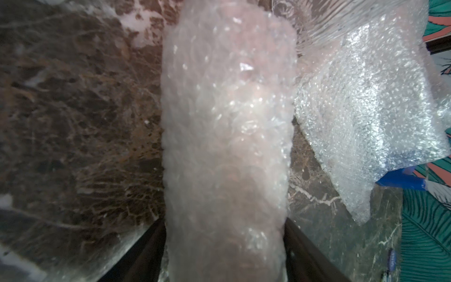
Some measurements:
State the lateral offset of the bubble wrap roll seen at x=227, y=76 with respect to the gripper tips. (Unit: cm)

Right by 0.3 centimeters.

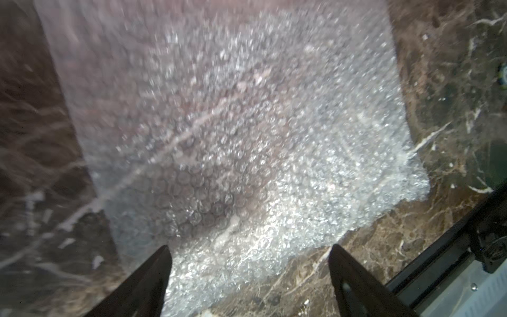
State the lateral offset of the bubble wrap sheet seen at x=236, y=107 with respect to the gripper tips. (Unit: cm)

Left by 1.1 centimeters.

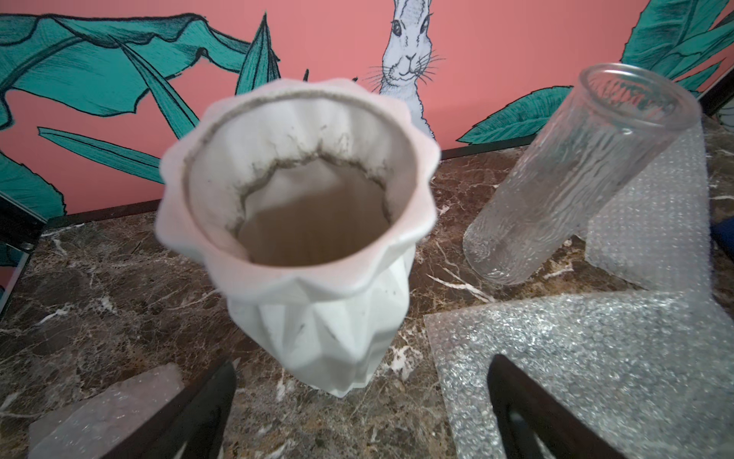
State the lateral offset of the bubble wrap sheet seen at x=630, y=356 with respect to the gripper tips. (Unit: cm)

Right by 27.7 centimeters.

